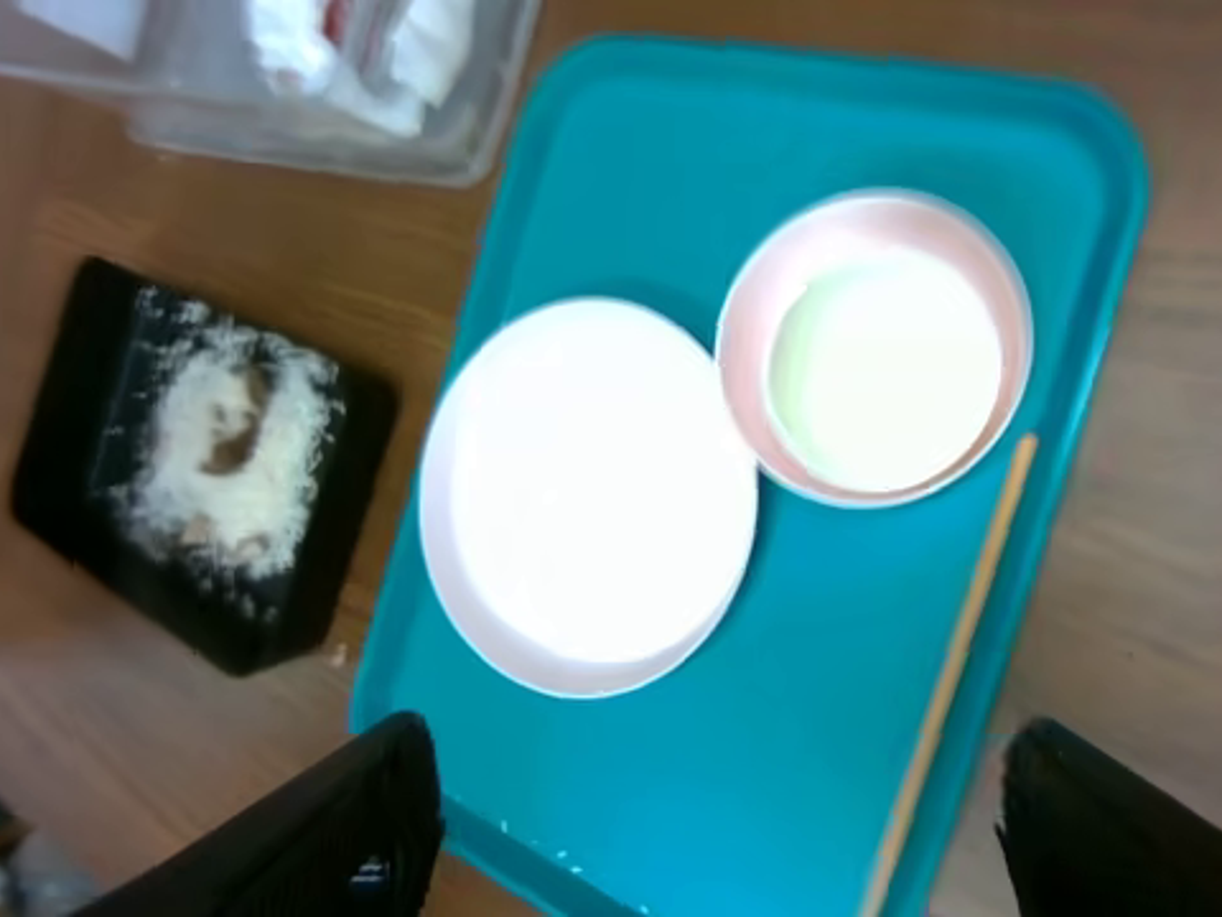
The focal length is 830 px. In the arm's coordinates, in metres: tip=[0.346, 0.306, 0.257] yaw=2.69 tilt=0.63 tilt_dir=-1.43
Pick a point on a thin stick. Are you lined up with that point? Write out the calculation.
Thin stick: pixel (955, 640)
Going straight down, the gripper lands at: (963, 590)
Error right in the picture ~ -0.003 m
Error up in the picture ~ -0.021 m
Picture right, in the arm's axes = (cos(yaw), sin(yaw)) = (cos(2.69), sin(2.69)) = (-0.900, 0.436)
Picture up, in the arm's axes = (-sin(yaw), cos(yaw)) = (-0.436, -0.900)
Move = error right * picture right + error up * picture up = -0.003 * (-0.900, 0.436) + (-0.021) * (-0.436, -0.900) = (0.012, 0.018) m
Goal = tip + move = (0.346, 0.306) + (0.012, 0.018) = (0.358, 0.324) m
Length of the move = sqrt(0.012**2 + 0.018**2) = 0.022 m
Lined up (within 0.02 m)? 0.022 >= 0.02, so no
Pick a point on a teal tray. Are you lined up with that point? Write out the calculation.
Teal tray: pixel (1032, 154)
Going straight down, the gripper lands at: (963, 590)
Error right in the picture ~ 0.031 m
Error up in the picture ~ 0.181 m
Picture right, in the arm's axes = (cos(yaw), sin(yaw)) = (cos(2.69), sin(2.69)) = (-0.900, 0.436)
Picture up, in the arm's axes = (-sin(yaw), cos(yaw)) = (-0.436, -0.900)
Move = error right * picture right + error up * picture up = 0.031 * (-0.900, 0.436) + 0.181 * (-0.436, -0.900) = (-0.107, -0.149) m
Goal = tip + move = (0.346, 0.306) + (-0.107, -0.149) = (0.239, 0.157) m
Length of the move = sqrt((-0.107)**2 + (-0.149)**2) = 0.183 m
Lined up (within 0.02 m)? 0.183 >= 0.02, so no
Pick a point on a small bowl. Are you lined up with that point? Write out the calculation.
Small bowl: pixel (877, 357)
Going straight down, the gripper lands at: (963, 590)
Error right in the picture ~ -0.033 m
Error up in the picture ~ 0.097 m
Picture right, in the arm's axes = (cos(yaw), sin(yaw)) = (cos(2.69), sin(2.69)) = (-0.900, 0.436)
Picture up, in the arm's axes = (-sin(yaw), cos(yaw)) = (-0.436, -0.900)
Move = error right * picture right + error up * picture up = -0.033 * (-0.900, 0.436) + 0.097 * (-0.436, -0.900) = (-0.013, -0.102) m
Goal = tip + move = (0.346, 0.306) + (-0.013, -0.102) = (0.333, 0.204) m
Length of the move = sqrt((-0.013)**2 + (-0.102)**2) = 0.103 m
Lined up (within 0.02 m)? 0.103 >= 0.02, so no
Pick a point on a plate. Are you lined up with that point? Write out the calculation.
Plate: pixel (586, 495)
Going straight down, the gripper lands at: (963, 590)
Error right in the picture ~ -0.181 m
Error up in the picture ~ 0.040 m
Picture right, in the arm's axes = (cos(yaw), sin(yaw)) = (cos(2.69), sin(2.69)) = (-0.900, 0.436)
Picture up, in the arm's axes = (-sin(yaw), cos(yaw)) = (-0.436, -0.900)
Move = error right * picture right + error up * picture up = -0.181 * (-0.900, 0.436) + 0.040 * (-0.436, -0.900) = (0.145, -0.115) m
Goal = tip + move = (0.346, 0.306) + (0.145, -0.115) = (0.491, 0.191) m
Length of the move = sqrt(0.145**2 + (-0.115)**2) = 0.185 m
Lined up (within 0.02 m)? 0.185 >= 0.02, so no
